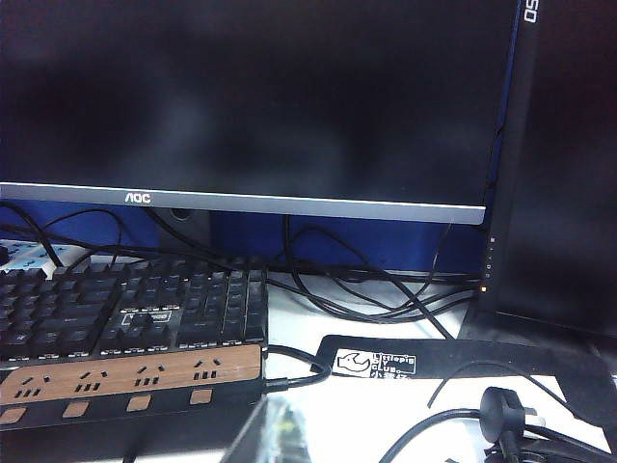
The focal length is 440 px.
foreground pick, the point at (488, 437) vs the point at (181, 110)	point at (488, 437)
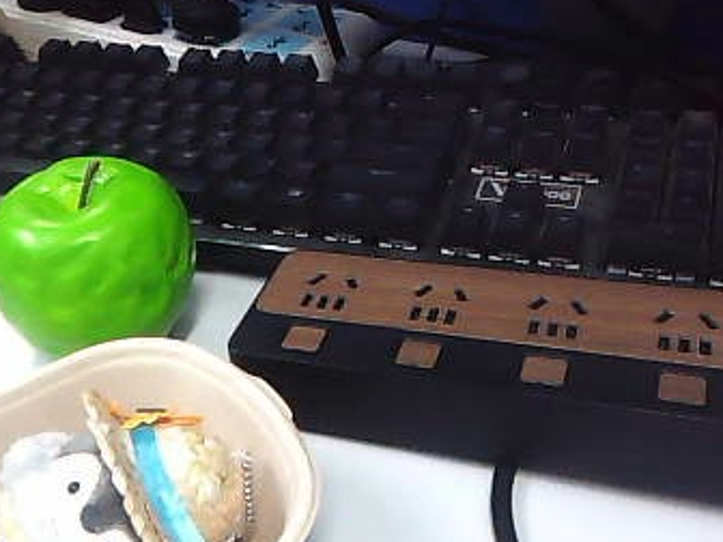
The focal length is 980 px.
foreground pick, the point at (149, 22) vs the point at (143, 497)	point at (143, 497)
